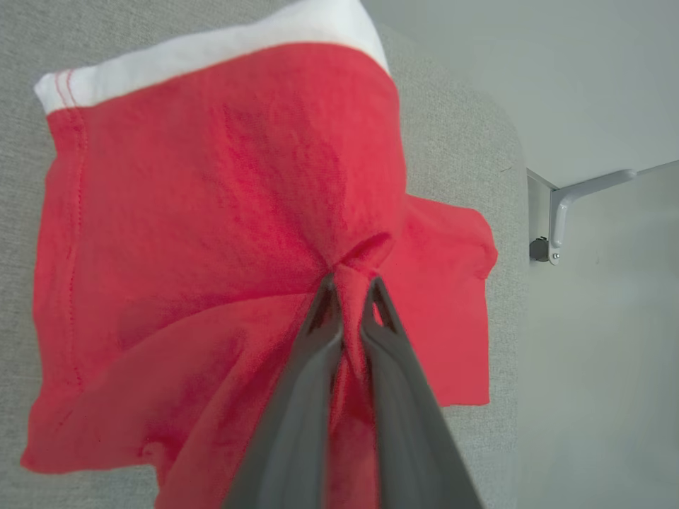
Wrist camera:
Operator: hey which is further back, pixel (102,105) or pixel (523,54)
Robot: Pixel (523,54).
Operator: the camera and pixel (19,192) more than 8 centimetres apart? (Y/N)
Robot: Y.
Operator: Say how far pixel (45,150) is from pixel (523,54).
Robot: 61.4 centimetres.
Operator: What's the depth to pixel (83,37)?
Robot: 18.0 centimetres.
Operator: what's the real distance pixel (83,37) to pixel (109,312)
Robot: 15.2 centimetres.
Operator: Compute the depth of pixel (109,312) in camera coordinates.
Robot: 14.2 centimetres.
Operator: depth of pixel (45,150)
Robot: 16.3 centimetres.
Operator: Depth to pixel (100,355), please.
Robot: 14.8 centimetres.
